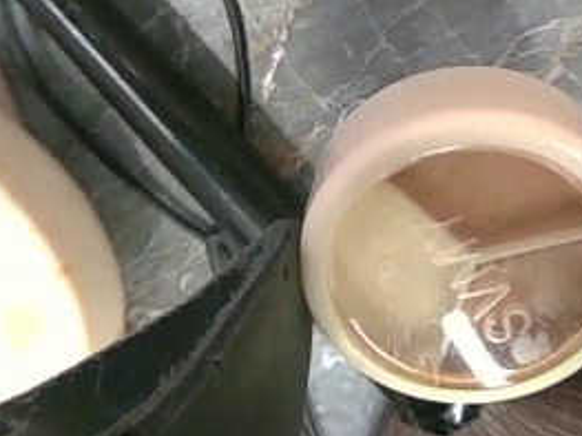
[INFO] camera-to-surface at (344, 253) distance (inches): 5.4
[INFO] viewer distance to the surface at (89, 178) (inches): 7.8
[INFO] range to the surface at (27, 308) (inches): 7.0
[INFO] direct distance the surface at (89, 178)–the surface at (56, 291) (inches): 1.1
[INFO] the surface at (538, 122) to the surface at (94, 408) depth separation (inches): 1.4
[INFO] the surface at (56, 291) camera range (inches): 7.0
